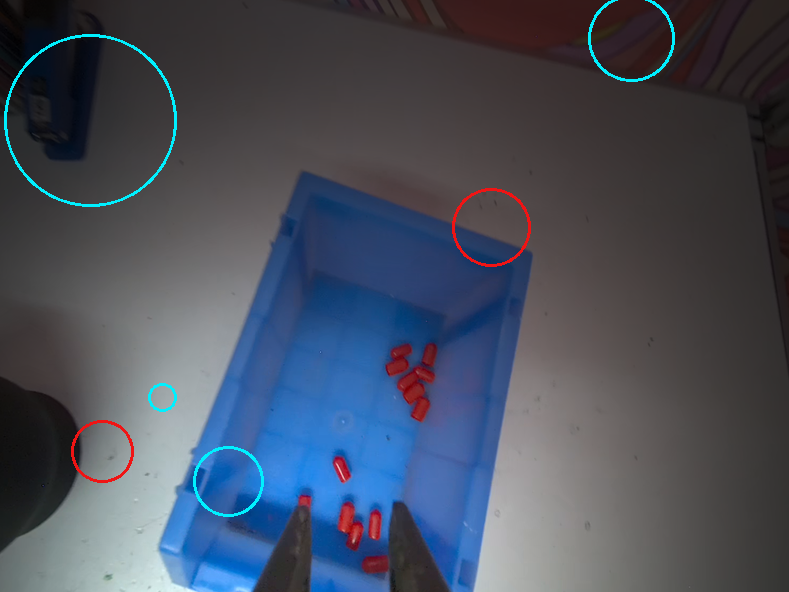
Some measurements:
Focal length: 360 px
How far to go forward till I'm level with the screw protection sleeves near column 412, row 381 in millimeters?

191 mm.

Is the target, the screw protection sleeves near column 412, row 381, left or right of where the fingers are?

Right.

